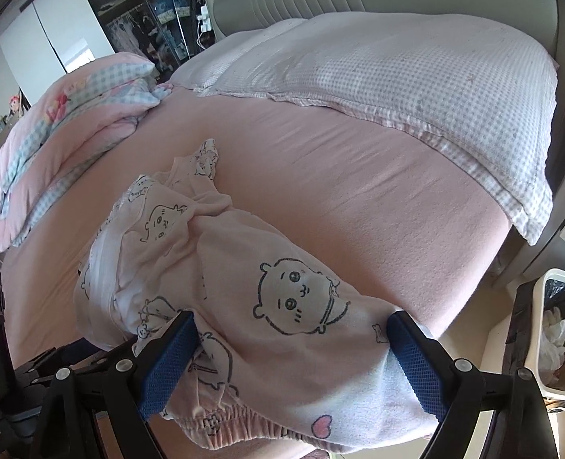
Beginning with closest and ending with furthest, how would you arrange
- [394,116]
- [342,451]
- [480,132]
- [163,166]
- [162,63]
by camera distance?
1. [342,451]
2. [480,132]
3. [394,116]
4. [163,166]
5. [162,63]

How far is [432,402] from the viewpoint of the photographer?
0.057 m

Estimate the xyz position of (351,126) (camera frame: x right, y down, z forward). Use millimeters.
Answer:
(70, -109, 240)

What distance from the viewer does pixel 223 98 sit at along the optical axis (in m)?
0.462

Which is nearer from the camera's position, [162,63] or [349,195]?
[349,195]

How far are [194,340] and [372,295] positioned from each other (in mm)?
97

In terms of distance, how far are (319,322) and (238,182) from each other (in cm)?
17.3

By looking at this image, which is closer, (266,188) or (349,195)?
(349,195)

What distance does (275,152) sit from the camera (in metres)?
0.251

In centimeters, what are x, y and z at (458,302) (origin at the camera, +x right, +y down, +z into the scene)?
(10.2, 4.1, 11.4)

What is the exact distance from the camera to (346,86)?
22.6 cm

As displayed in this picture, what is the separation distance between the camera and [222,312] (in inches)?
4.42

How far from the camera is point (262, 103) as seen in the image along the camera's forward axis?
366mm

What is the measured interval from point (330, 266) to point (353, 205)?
5.0 cm

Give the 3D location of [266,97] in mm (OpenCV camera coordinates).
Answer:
(-28, -218, 369)

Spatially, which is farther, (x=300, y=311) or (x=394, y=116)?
(x=394, y=116)

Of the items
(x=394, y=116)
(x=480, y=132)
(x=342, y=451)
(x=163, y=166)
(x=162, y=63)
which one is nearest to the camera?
(x=342, y=451)

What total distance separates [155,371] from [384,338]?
9.7 cm

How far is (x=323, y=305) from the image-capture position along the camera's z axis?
10.6 centimetres

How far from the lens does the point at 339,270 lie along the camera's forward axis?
0.478 feet

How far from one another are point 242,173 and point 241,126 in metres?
0.125

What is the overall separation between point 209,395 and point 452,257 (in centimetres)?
15.5

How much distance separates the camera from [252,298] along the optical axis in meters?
0.114
